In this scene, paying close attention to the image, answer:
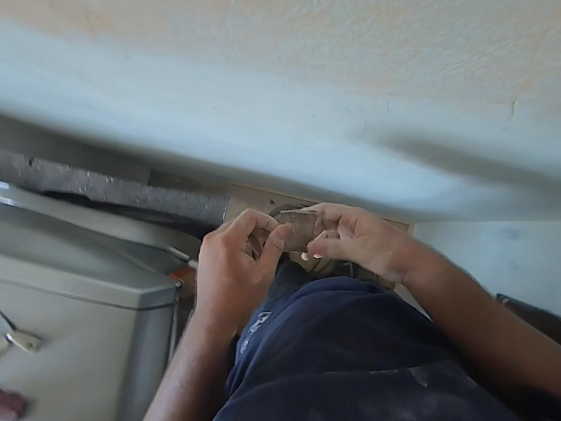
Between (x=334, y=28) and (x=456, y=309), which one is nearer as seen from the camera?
(x=334, y=28)

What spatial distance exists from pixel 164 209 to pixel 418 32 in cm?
198.0

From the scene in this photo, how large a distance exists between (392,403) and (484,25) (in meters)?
0.264

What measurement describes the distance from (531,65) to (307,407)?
288 mm

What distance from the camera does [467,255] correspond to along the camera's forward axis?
83.2 cm

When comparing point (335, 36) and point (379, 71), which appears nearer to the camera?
point (335, 36)

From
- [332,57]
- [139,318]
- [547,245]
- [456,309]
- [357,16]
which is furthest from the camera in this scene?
[139,318]

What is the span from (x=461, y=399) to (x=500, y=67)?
0.800 ft

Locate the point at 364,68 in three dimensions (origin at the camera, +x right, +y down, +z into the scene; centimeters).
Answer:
(6.5, -10.9, 20.4)

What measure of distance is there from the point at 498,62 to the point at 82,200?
1.789m

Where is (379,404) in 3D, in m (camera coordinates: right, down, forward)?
(0.080, 0.156, 0.214)

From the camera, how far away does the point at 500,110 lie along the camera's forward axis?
214mm

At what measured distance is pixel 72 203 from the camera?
4.380 ft

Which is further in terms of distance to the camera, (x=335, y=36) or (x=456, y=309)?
(x=456, y=309)

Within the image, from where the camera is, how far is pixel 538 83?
17.6 centimetres

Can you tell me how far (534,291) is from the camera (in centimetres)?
56.2

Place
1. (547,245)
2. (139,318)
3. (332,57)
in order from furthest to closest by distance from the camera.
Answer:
(139,318) → (547,245) → (332,57)

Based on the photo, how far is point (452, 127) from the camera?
26.6 centimetres

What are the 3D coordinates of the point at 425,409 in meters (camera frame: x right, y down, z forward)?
(0.111, 0.152, 0.203)

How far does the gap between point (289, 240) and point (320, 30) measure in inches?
8.57

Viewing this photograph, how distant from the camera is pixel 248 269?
27.8 cm

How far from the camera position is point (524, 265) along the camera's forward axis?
0.597 meters

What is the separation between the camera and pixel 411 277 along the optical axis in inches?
12.30
